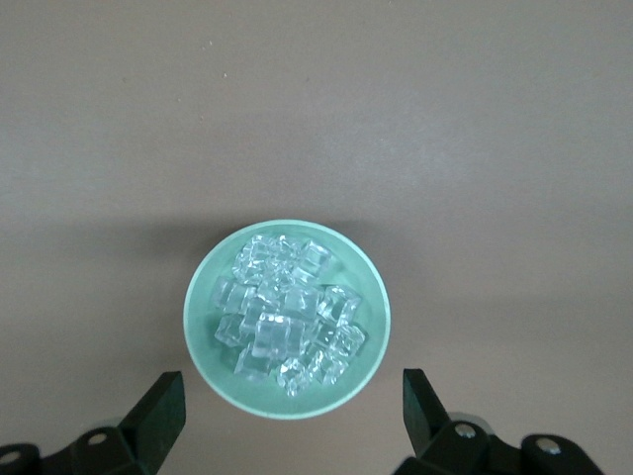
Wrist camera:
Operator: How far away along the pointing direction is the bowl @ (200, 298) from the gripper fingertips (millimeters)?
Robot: ~95 mm
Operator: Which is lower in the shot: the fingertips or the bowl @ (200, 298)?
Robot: The fingertips
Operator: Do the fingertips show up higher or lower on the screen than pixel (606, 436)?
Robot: Higher
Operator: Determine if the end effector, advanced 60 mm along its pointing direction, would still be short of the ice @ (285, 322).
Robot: Yes
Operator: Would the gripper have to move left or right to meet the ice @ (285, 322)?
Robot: Left
